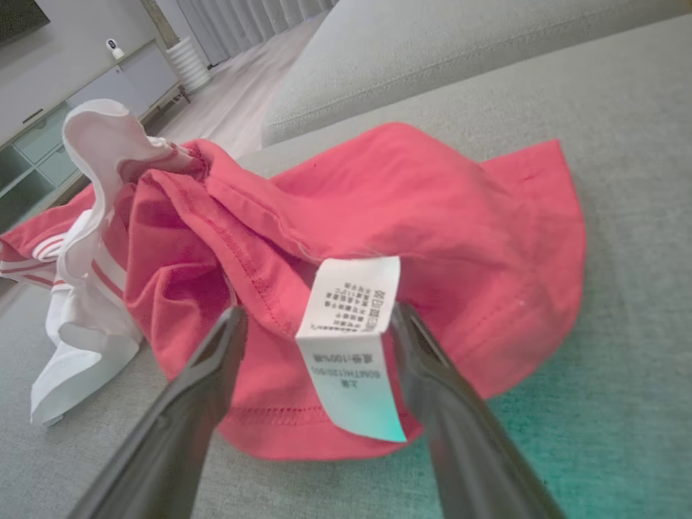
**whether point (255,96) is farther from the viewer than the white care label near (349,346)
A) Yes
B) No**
A

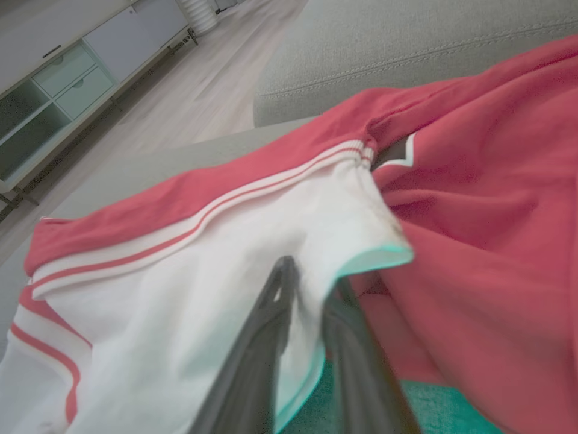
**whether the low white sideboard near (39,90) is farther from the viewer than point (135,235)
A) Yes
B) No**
A

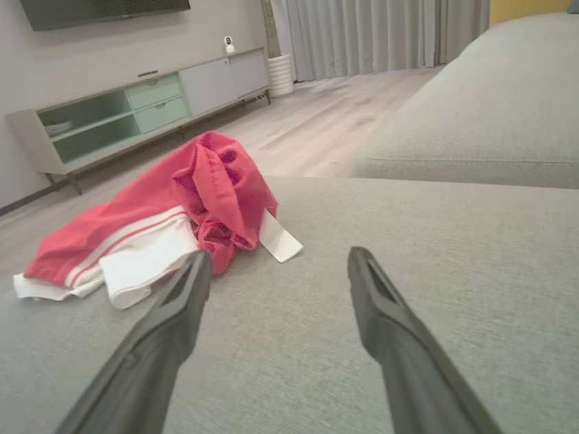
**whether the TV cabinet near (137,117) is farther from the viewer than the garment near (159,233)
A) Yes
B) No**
A

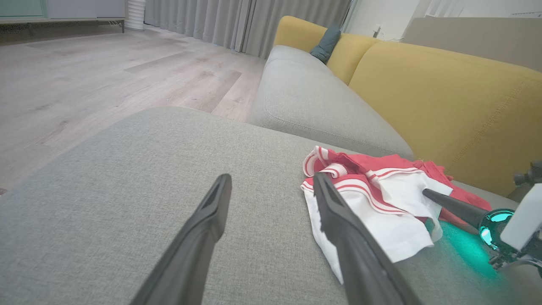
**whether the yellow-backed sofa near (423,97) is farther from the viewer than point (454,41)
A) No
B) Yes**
A

